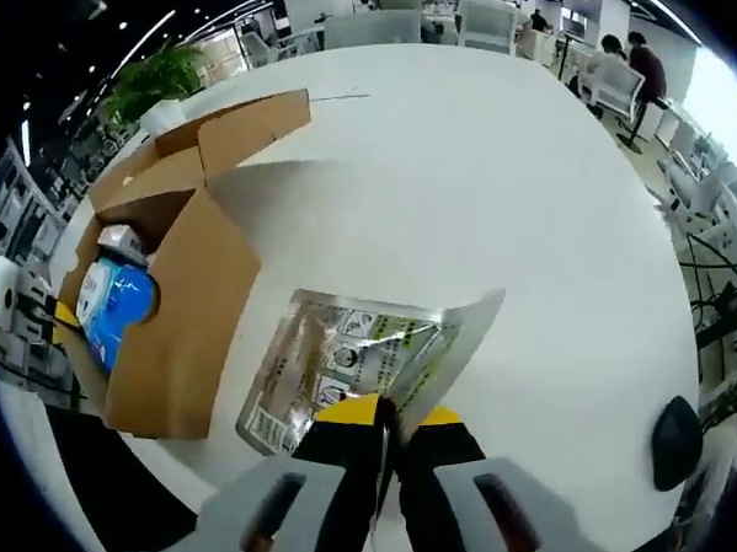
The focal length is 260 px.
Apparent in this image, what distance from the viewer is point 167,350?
4.45 inches

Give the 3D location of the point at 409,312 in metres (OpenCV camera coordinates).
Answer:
(0.027, 0.024, 0.167)

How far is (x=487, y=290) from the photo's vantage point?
167 mm

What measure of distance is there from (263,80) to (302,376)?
86.4cm

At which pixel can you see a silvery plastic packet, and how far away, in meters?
(358, 362), 0.153 meters

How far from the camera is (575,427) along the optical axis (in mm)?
107

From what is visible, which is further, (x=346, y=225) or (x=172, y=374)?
(x=346, y=225)

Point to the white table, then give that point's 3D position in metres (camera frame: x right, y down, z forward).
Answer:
[492,188], at (0.116, -0.083, 0.215)

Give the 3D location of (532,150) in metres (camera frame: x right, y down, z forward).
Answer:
(0.198, -0.155, 0.243)

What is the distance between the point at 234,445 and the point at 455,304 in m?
0.187

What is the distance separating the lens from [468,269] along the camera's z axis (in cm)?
17.8

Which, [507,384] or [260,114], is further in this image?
[260,114]

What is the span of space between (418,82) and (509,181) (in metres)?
0.314

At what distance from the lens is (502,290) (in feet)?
0.542

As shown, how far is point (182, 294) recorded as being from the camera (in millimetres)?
125

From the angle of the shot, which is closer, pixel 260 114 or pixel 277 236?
pixel 260 114

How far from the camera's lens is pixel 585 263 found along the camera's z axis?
163 millimetres

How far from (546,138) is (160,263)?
429mm

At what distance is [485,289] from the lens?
168 millimetres
